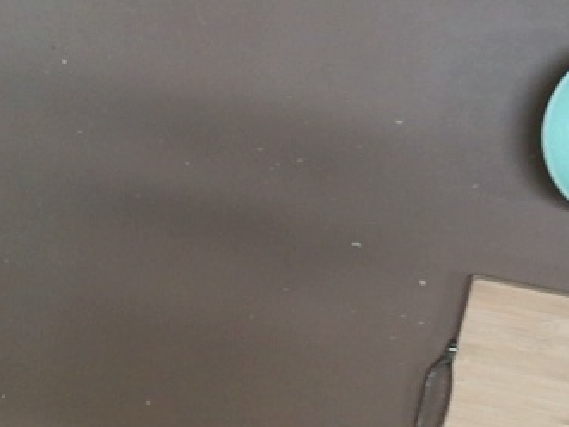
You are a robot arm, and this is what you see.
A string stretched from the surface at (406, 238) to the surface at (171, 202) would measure 20.4 cm.
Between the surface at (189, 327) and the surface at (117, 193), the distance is 13.4 cm.
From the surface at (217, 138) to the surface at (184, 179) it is 4.6 cm.
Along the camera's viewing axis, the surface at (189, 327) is 60.2 cm out.
